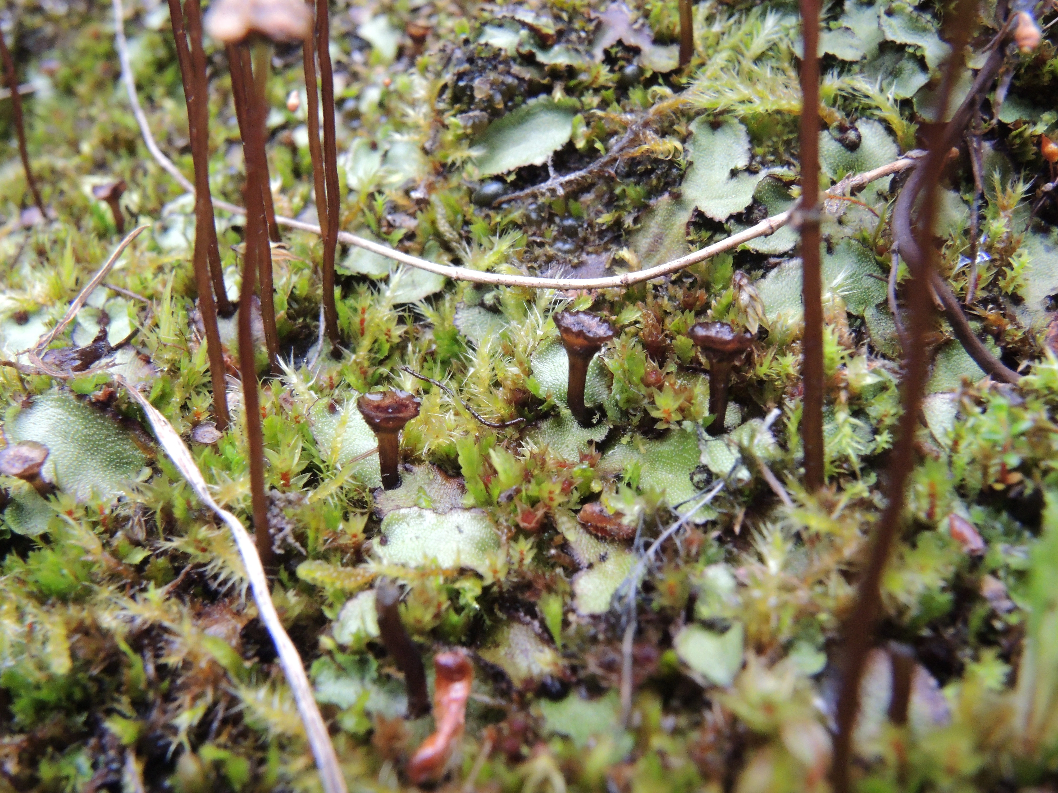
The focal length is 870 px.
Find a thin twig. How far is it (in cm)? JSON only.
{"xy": [520, 279], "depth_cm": 5.9}
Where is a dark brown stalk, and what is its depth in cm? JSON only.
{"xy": [247, 333], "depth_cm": 4.2}
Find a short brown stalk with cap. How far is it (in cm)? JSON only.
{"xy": [581, 354], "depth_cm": 5.1}
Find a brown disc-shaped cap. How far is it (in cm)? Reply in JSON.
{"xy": [720, 340], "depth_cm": 4.7}
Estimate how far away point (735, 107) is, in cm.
6.2
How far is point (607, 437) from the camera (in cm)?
5.3
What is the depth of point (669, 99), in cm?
6.3
